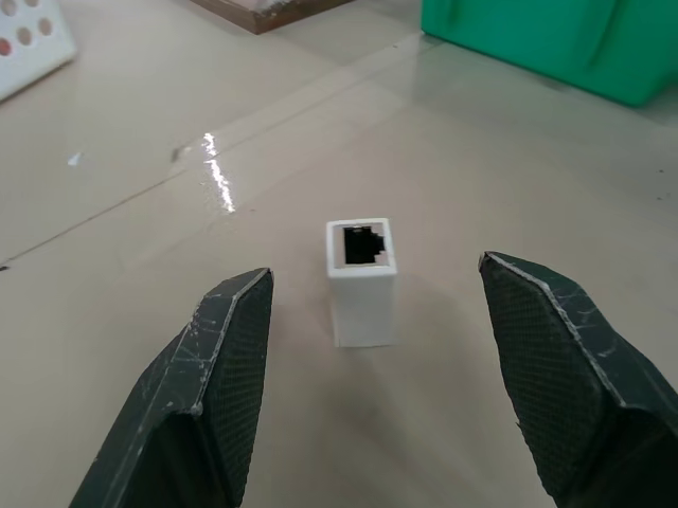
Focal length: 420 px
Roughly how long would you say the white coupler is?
35 mm
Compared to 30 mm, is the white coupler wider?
no
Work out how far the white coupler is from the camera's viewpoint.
101 mm
